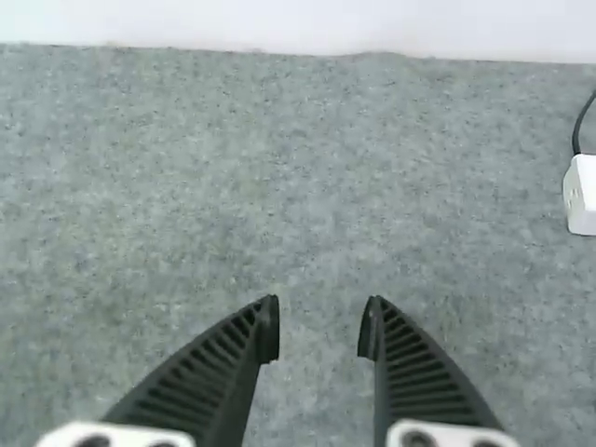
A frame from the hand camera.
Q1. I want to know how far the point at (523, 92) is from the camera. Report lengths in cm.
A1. 37.1cm

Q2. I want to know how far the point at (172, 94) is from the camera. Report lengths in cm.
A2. 35.6cm

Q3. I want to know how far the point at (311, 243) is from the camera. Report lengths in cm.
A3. 28.5cm

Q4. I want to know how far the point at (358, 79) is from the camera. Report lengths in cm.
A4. 37.1cm

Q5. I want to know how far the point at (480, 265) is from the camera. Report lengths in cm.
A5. 27.9cm

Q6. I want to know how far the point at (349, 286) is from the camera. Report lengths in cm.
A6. 26.7cm

